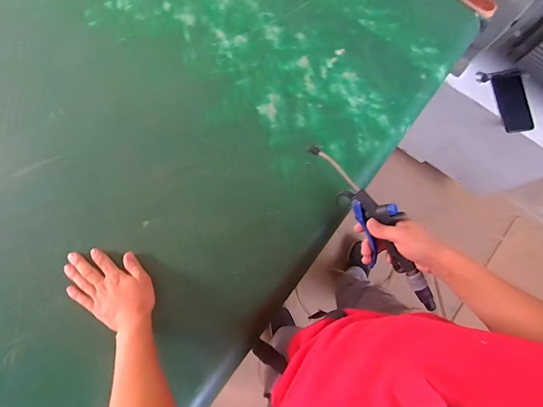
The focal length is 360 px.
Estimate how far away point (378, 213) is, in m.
0.551
